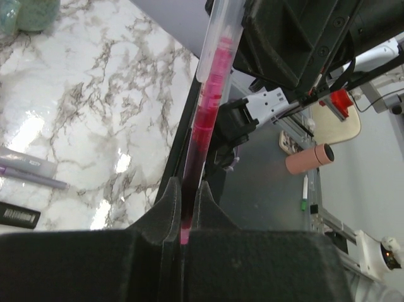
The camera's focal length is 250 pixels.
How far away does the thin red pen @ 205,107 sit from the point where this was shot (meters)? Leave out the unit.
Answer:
0.109
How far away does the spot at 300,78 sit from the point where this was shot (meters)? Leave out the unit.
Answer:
0.152
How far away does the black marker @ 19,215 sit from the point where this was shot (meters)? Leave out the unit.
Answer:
0.311
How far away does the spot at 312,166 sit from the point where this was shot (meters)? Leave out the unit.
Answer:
0.766
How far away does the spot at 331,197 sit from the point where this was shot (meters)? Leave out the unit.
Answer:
2.536
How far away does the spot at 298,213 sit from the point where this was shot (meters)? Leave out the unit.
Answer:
0.765
